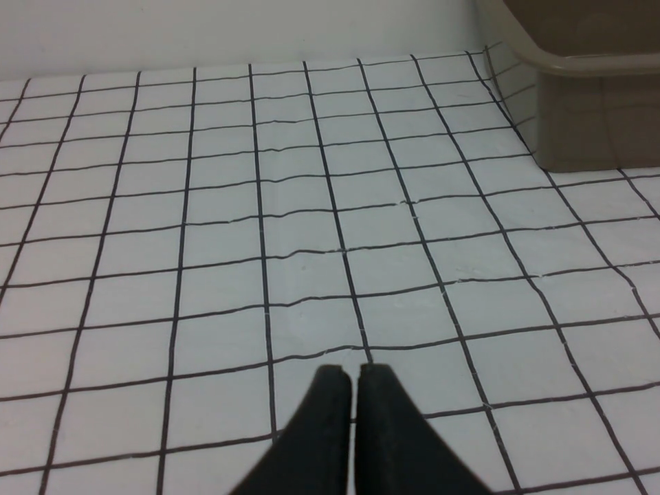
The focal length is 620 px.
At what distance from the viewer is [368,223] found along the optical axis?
1.275ft

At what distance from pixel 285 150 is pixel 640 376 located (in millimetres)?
278

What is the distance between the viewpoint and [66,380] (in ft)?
0.992

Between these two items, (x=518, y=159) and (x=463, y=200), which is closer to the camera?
(x=463, y=200)

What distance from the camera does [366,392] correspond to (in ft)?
0.334

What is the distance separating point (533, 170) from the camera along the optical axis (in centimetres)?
42.6

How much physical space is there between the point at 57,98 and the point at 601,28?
0.465m

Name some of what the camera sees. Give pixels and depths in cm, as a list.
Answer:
- box [640,117]: 37.8 cm

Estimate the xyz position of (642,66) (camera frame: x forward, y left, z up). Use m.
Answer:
(0.341, -0.171, 0.099)

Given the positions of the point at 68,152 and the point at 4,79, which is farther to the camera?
the point at 4,79

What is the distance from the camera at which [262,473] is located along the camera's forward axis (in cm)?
7.8

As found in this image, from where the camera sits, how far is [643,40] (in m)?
0.537

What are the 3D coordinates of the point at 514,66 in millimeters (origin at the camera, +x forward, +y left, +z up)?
(419, -124, 122)

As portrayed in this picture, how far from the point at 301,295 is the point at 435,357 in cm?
8.2

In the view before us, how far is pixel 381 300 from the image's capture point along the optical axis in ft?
1.102

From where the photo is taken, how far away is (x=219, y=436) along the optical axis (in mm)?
276

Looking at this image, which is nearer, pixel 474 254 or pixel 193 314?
pixel 193 314

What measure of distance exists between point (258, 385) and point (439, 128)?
0.266 m
